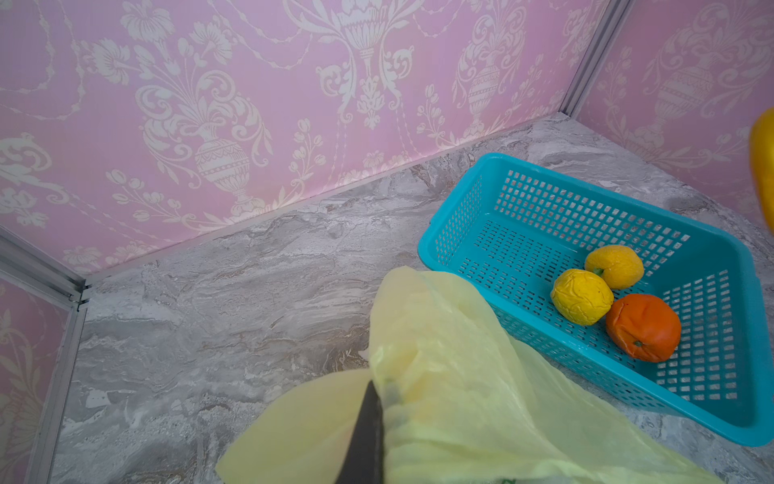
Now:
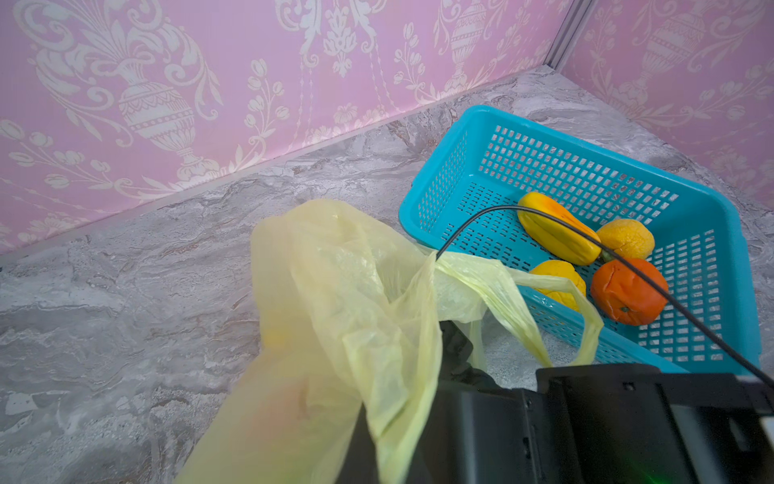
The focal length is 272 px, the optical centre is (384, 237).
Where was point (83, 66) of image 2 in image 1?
[175, 129]
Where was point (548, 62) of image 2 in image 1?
[563, 109]
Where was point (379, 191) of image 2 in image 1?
[402, 227]
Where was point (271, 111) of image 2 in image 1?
[311, 158]
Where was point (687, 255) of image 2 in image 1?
[703, 295]
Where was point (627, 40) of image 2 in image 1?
[638, 90]
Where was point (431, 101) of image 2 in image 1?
[451, 146]
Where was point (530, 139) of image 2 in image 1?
[541, 183]
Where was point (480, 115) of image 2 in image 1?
[493, 161]
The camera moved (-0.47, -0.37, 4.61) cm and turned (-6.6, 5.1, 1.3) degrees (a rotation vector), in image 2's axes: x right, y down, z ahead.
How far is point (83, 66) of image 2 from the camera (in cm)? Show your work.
Match in image 1: (175, 129)
Lens distortion: small, but non-square pixels can throw off triangulation
Depth: about 31.5 cm
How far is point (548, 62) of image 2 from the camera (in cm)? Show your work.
Match in image 1: (563, 109)
Lens distortion: small, but non-square pixels can throw off triangulation
Depth: about 72.6 cm
